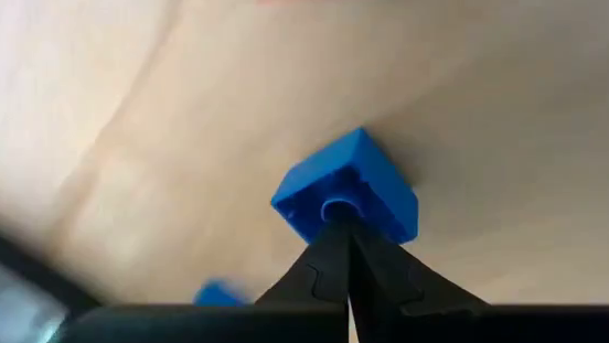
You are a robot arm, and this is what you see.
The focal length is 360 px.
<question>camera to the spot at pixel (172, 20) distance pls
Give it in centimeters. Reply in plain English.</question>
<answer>Along the camera's viewing axis, the spot at pixel (172, 20) is 10.8 cm out.</answer>
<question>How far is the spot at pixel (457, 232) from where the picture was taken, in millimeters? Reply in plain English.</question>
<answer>The spot at pixel (457, 232) appears at a camera distance of 120 mm.</answer>
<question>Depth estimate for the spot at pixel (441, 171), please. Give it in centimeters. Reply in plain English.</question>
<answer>The camera is separated from the spot at pixel (441, 171) by 11.0 cm.</answer>
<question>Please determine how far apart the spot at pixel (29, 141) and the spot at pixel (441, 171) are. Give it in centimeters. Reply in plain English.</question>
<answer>The estimated distance from the spot at pixel (441, 171) to the spot at pixel (29, 141) is 17.2 cm.</answer>
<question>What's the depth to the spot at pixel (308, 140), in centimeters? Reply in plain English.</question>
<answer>From the lens, the spot at pixel (308, 140) is about 11.7 cm away.</answer>
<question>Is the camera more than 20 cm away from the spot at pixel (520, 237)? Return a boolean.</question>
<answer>False</answer>
